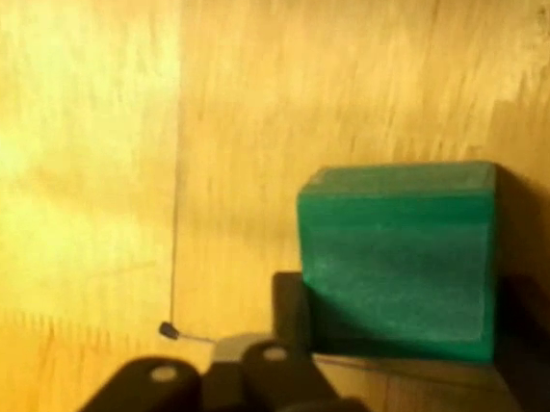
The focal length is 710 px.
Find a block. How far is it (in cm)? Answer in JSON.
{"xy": [396, 219], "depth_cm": 14.9}
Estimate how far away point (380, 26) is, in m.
0.18
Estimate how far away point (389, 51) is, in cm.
17.7
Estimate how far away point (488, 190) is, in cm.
14.5
